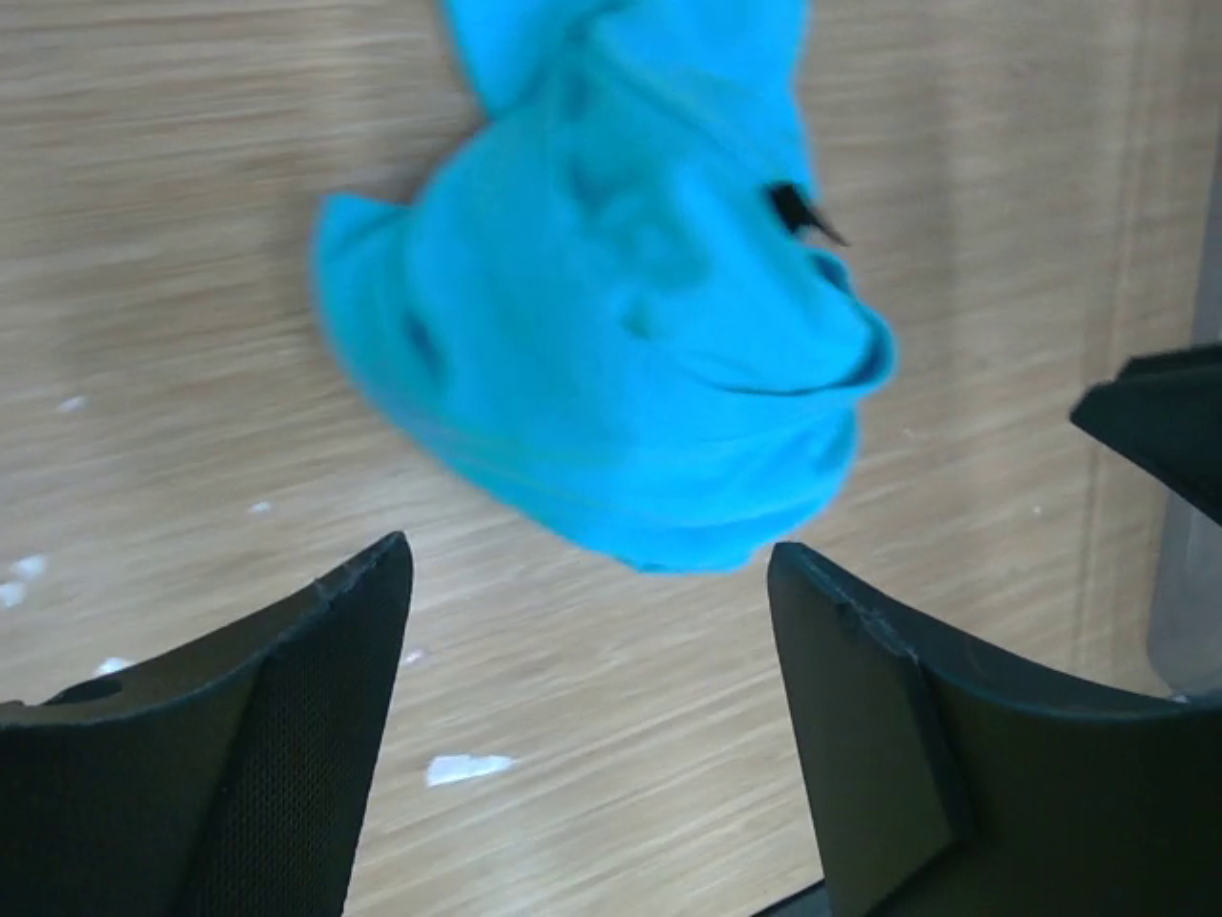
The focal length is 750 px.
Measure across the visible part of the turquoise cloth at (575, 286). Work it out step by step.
Real size ≈ 15.6 cm
Opposite edges: (317, 286), (852, 286)
Size in the image = 852 − 317 = 535 px
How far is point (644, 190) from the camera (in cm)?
19.4
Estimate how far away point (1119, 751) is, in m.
0.05
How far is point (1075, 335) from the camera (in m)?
0.36
